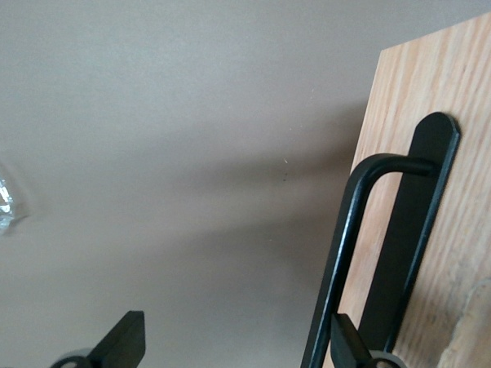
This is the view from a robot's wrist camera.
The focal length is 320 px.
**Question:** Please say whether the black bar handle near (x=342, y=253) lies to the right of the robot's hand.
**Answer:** Yes.

